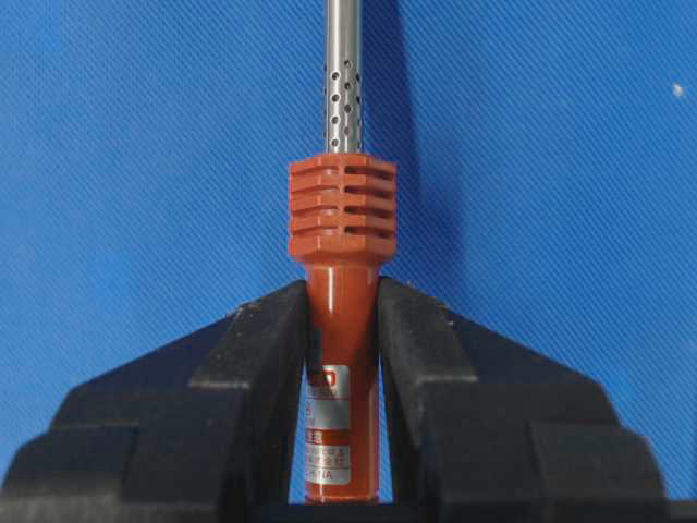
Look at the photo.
Q: Does this frame include the soldering iron? Answer yes or no.
A: yes
